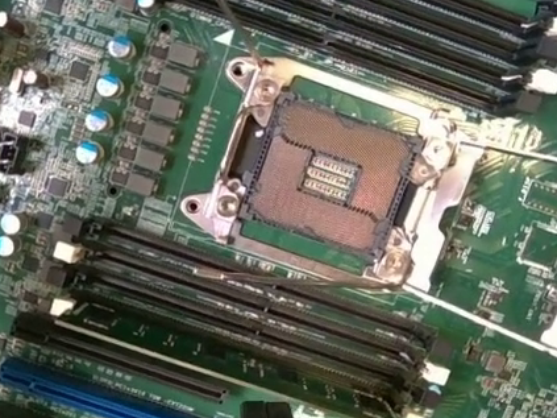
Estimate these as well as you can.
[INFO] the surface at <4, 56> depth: 7.6in
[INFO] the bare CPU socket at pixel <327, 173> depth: 8.2in
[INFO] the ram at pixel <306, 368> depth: 8.5in
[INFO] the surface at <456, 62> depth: 8.1in
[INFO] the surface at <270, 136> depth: 8.0in
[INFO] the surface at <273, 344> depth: 8.3in
